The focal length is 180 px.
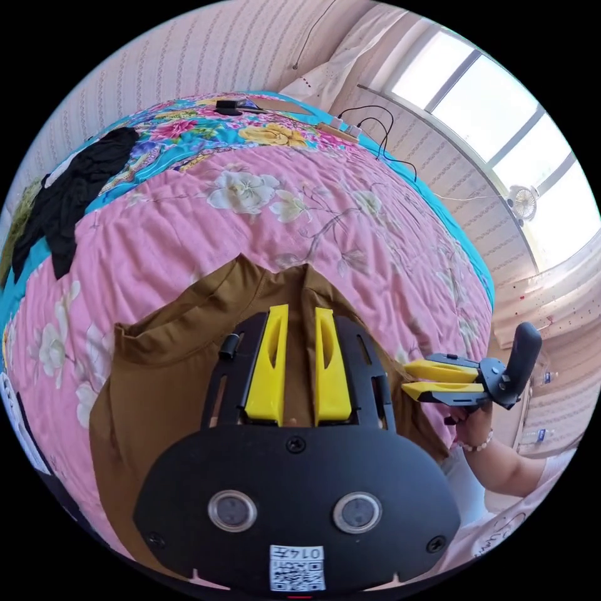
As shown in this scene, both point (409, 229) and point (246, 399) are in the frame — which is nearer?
point (246, 399)

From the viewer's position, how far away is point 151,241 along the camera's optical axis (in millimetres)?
157

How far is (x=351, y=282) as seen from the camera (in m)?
0.237

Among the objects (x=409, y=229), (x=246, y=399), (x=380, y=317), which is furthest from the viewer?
(x=409, y=229)

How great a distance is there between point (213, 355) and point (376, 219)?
0.364 metres

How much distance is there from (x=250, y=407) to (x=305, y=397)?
0.123 metres

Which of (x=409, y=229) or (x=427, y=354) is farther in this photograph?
(x=409, y=229)

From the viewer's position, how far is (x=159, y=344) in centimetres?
13.9

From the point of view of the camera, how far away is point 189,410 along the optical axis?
13.4cm

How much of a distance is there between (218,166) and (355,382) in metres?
0.364

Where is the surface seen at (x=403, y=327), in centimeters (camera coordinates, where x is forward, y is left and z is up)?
(24.0, -15.2, -2.9)

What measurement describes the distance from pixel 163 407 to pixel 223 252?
7.14 inches

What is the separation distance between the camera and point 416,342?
9.38 inches

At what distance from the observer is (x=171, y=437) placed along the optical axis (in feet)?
0.383

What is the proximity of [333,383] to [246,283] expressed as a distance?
0.151 meters

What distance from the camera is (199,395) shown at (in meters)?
0.142

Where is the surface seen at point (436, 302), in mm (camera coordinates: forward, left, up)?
(291, -266, 11)

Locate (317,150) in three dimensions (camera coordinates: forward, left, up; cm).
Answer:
(37.4, -4.2, 43.7)

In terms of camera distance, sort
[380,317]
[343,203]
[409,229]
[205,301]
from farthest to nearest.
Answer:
[409,229] → [343,203] → [380,317] → [205,301]

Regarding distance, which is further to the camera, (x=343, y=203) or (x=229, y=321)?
(x=343, y=203)

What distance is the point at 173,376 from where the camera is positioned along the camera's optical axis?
13.9 centimetres

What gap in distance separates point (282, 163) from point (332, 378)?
0.390 m

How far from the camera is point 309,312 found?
19.4 centimetres
